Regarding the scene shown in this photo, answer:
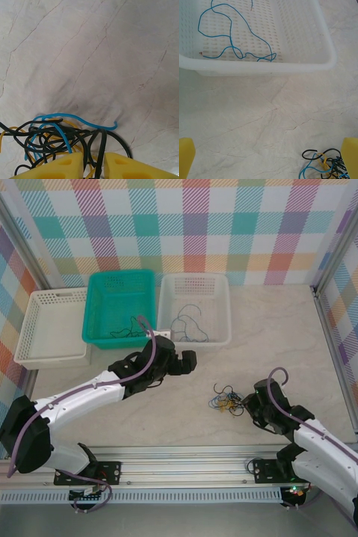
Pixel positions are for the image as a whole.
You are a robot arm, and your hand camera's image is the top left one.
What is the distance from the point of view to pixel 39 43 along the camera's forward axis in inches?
6.10

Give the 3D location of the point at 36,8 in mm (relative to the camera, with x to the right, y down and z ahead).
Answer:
(-43, -66, 149)

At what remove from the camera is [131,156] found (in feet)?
0.407

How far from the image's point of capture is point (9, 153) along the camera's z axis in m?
0.225

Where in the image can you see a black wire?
(102, 152)

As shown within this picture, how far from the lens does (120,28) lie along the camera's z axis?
0.112 meters

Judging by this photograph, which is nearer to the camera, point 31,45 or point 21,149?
point 31,45

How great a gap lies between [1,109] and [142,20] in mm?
183

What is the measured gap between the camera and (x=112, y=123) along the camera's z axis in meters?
0.129

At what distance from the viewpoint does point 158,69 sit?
4.09 inches

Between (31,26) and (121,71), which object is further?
(31,26)

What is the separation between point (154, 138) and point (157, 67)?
0.143 feet

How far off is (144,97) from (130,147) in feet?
0.121

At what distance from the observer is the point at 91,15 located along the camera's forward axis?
0.122 m

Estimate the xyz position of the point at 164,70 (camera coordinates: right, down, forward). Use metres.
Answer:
(0.042, -0.011, 0.102)

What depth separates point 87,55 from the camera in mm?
130

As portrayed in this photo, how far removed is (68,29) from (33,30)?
1.55 inches

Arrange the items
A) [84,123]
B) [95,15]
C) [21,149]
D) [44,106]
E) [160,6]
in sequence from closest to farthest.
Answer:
[160,6] < [95,15] < [84,123] < [44,106] < [21,149]
